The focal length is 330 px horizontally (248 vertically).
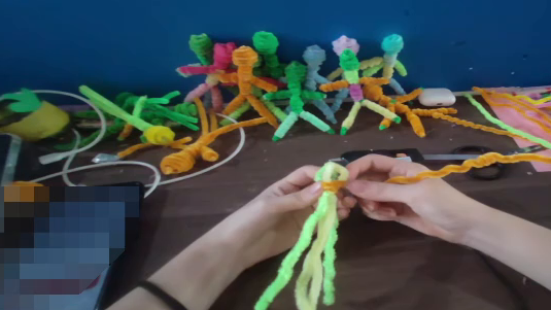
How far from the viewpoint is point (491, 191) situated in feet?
1.013

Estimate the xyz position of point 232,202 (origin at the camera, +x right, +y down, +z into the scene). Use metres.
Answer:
(-0.038, 0.063, 0.355)

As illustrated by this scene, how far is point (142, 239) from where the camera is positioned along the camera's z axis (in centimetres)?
33.8

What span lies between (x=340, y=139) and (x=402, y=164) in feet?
0.520

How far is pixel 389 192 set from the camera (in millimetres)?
231

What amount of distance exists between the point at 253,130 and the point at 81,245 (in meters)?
0.221

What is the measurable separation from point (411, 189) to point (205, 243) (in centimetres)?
16.1

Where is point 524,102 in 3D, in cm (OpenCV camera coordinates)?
(34.7, -9.7, 38.5)

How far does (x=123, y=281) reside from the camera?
296mm

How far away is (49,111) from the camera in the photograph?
0.451m

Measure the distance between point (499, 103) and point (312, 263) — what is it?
0.400 m

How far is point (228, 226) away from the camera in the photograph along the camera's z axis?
27.1 cm

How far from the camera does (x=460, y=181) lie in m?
0.320

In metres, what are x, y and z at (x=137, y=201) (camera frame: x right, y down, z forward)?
(-0.127, 0.060, 0.374)

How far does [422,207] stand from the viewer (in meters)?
0.222

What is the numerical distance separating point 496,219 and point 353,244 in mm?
124

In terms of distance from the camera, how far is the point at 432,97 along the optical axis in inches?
16.79
